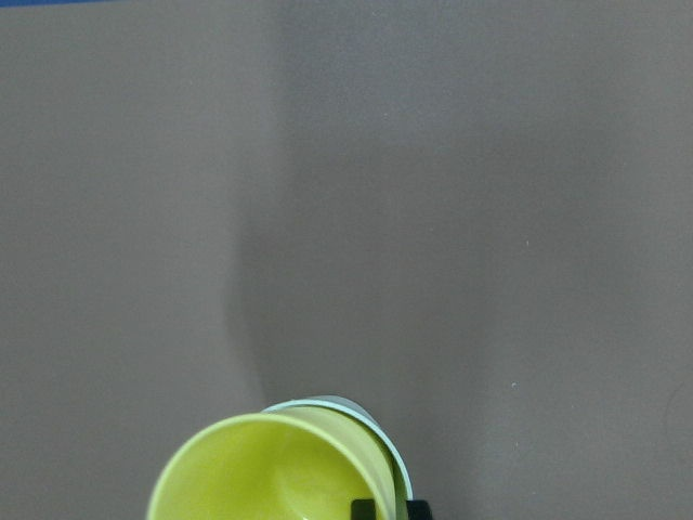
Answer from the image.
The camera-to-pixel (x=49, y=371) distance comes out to twenty-nine centimetres.
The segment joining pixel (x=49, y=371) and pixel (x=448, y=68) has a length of twenty-eight centimetres.
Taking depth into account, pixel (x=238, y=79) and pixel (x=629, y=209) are twenty-two centimetres apart.
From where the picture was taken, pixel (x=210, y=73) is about twenty-seven centimetres away.
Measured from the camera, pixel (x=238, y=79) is twenty-seven centimetres away.
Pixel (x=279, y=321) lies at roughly twenty-seven centimetres from the camera.
